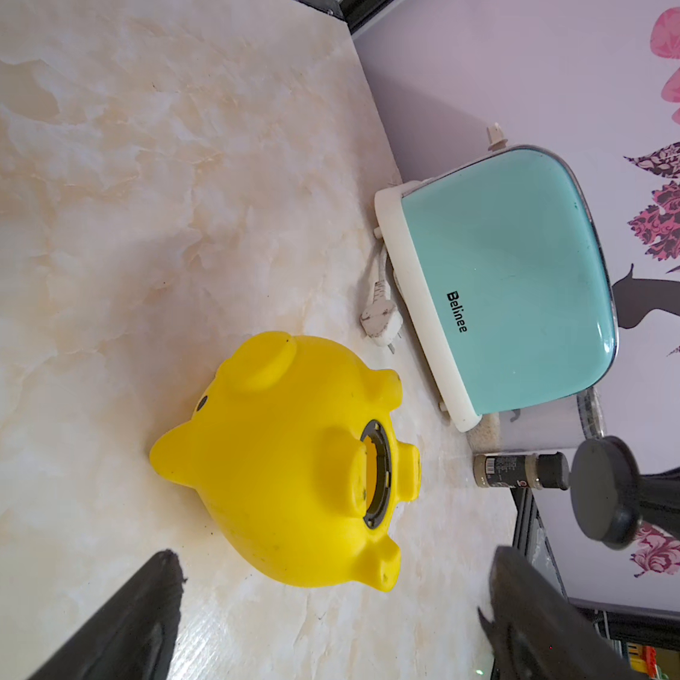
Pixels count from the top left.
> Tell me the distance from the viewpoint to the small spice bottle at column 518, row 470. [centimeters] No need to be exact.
51 cm
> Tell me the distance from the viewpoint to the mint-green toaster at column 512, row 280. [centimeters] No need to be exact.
41 cm
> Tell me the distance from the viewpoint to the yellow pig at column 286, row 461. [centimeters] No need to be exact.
16 cm
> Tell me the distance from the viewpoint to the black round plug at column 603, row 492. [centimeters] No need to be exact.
15 cm
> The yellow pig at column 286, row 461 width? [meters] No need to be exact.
0.11 m
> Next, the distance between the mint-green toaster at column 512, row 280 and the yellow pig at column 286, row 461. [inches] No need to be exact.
13 in
